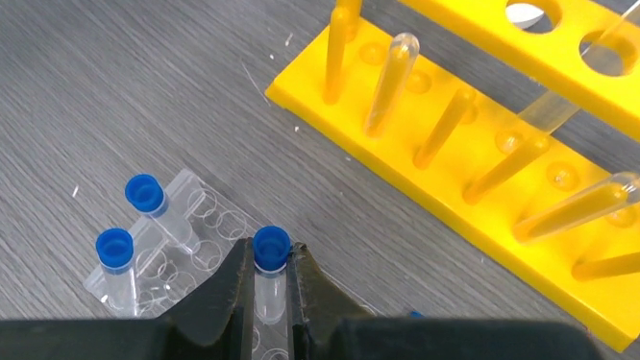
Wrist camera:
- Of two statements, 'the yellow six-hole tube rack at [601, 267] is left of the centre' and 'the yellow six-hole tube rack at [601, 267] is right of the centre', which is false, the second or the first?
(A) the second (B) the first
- B
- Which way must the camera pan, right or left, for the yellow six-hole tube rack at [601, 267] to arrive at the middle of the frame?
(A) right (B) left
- A
